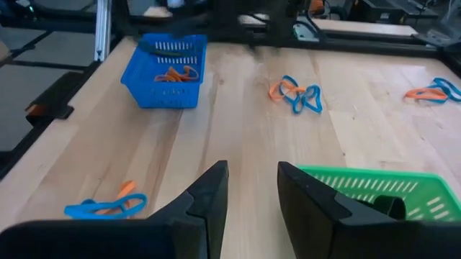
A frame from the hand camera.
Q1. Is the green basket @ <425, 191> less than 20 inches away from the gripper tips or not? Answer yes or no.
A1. Yes.

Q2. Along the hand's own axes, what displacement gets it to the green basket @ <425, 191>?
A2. 7.4 inches right, 3.4 inches down, 4.1 inches forward.

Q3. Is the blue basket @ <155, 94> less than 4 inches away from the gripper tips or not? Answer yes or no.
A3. No.

